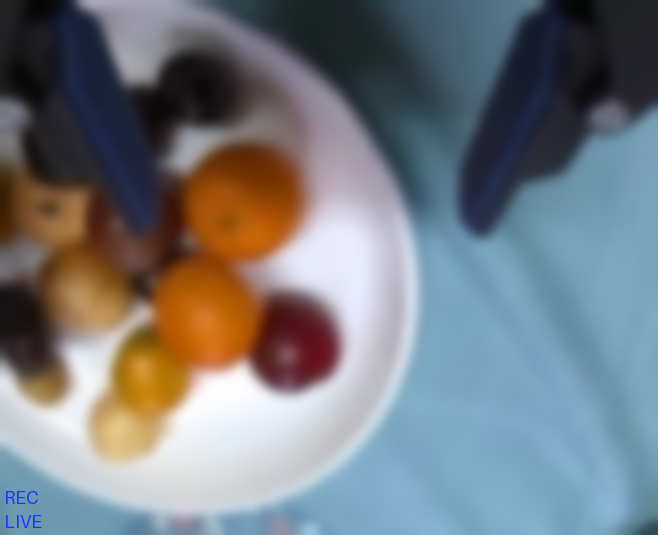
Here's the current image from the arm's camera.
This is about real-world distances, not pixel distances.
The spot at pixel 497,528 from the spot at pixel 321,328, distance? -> 17.8 cm
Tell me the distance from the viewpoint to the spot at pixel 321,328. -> 22.6 cm
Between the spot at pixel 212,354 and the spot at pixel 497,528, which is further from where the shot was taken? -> The spot at pixel 497,528
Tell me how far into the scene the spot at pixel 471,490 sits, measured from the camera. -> 29.0 cm
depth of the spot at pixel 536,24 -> 7.6 cm
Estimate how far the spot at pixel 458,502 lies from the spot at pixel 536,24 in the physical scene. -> 27.8 cm
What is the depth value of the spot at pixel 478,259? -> 23.5 cm
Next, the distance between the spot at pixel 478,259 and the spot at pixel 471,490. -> 13.7 cm
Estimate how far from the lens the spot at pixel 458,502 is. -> 29.4 cm
